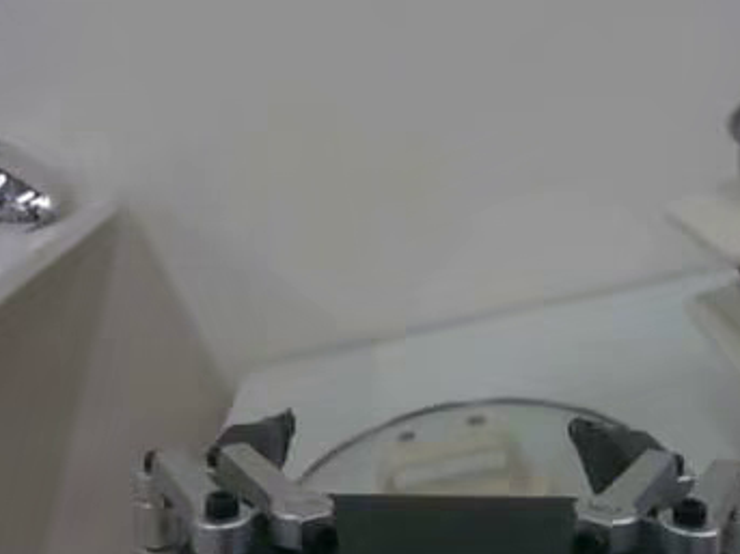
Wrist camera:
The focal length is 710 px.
(1) camera to pixel 26,212 distance pls
(A) 24.5 in
(B) 156.6 in
(C) 84.4 in
(D) 45.5 in
Solution: (A) 24.5 in
(2) distance from pixel 415,158 to pixel 87,404?
(A) 37.6 in
(B) 11.7 in
(C) 17.2 in
(D) 25.5 in
Solution: (C) 17.2 in
(3) Where along the depth axis is pixel 87,404, counting from the camera?
(A) 15.0 in
(B) 3.6 in
(C) 7.4 in
(D) 30.5 in
Solution: (D) 30.5 in
(4) Give an estimate of the distance between pixel 26,212 and pixel 652,539.
(A) 23.7 in
(B) 10.8 in
(C) 51.9 in
Solution: (A) 23.7 in
